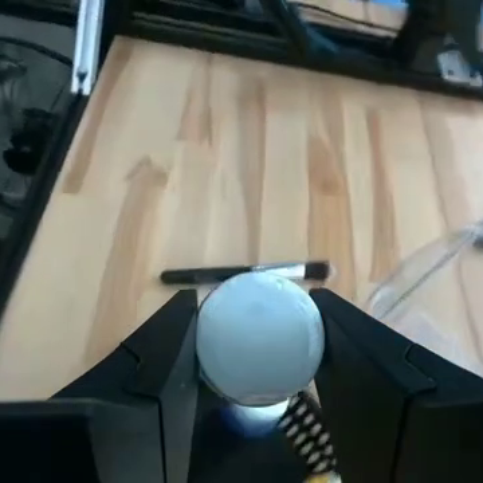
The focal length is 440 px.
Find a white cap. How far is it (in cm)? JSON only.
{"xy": [259, 329], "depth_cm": 9.0}
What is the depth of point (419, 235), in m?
0.41
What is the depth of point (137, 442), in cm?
5.0
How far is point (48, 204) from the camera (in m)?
0.38
